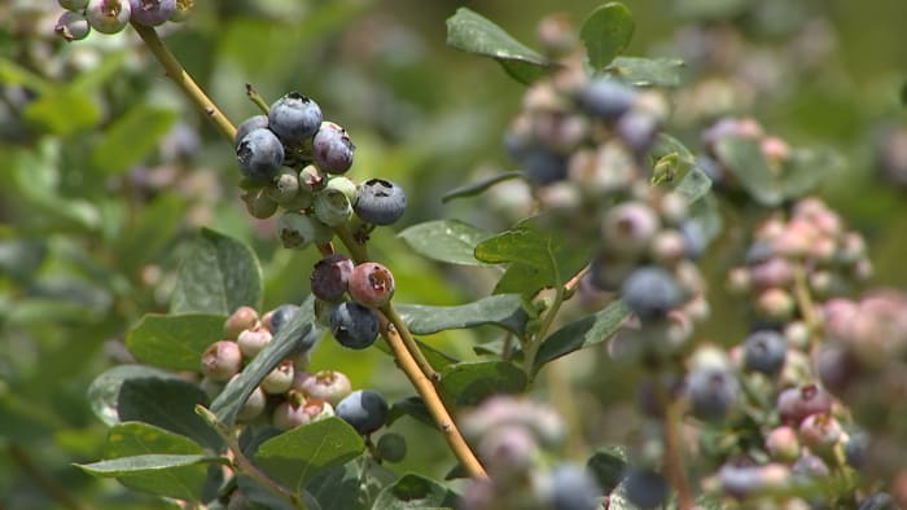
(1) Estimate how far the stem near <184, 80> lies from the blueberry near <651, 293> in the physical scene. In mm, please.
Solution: 180 mm
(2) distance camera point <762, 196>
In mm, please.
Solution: 777 mm
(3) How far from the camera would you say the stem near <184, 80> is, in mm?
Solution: 598 mm
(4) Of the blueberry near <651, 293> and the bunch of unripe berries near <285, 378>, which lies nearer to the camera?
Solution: the blueberry
